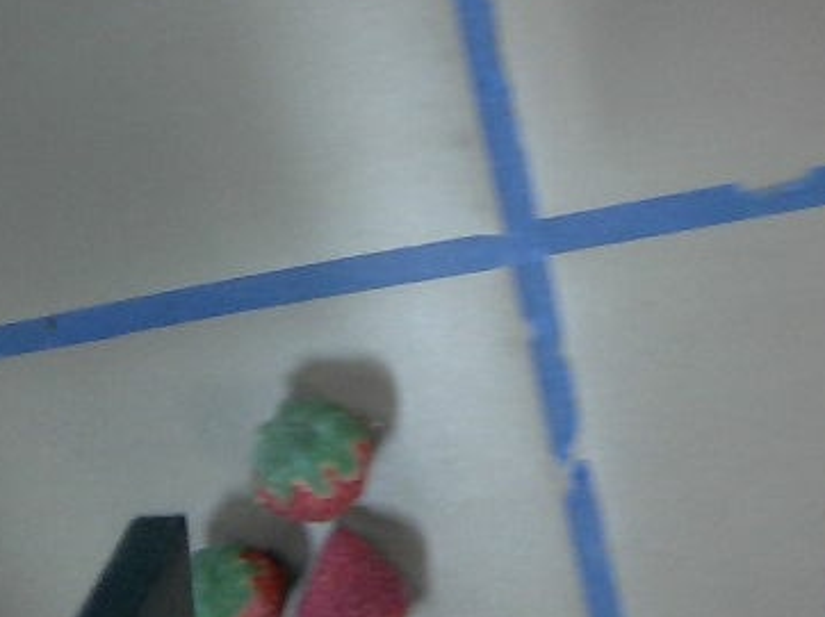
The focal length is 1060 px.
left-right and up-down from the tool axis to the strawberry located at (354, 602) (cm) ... 3.2 to the left; 7.3 down
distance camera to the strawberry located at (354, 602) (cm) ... 28.1
